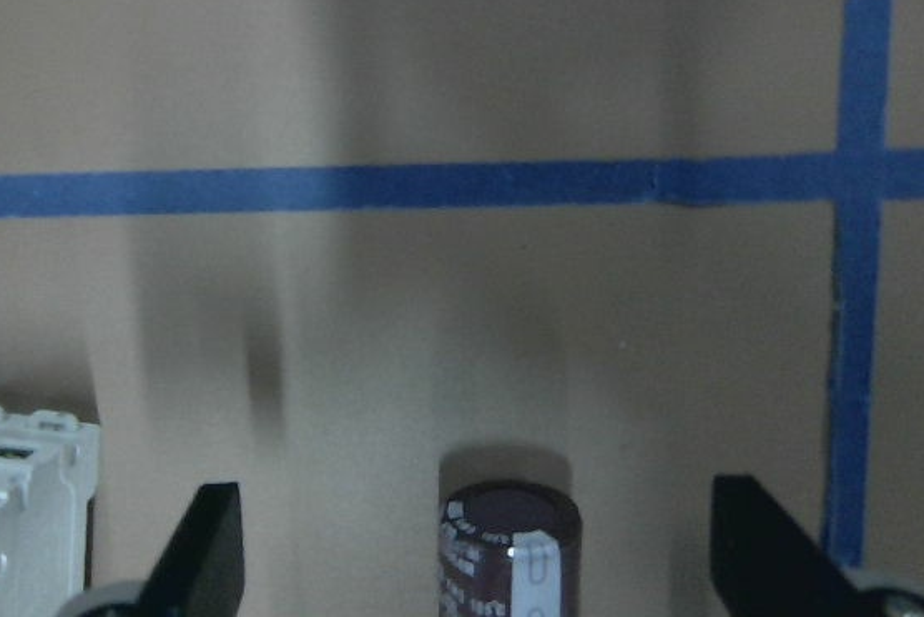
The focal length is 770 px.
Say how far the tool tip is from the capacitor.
About 1.1 centimetres.
